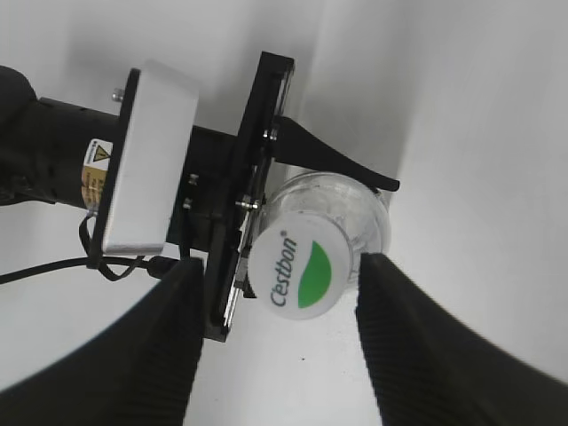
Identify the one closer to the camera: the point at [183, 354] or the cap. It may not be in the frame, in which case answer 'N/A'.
point at [183, 354]
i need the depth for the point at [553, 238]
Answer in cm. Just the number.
27.4
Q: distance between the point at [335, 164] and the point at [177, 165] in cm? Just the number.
9.1
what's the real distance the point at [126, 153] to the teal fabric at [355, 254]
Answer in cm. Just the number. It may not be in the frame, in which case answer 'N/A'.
N/A
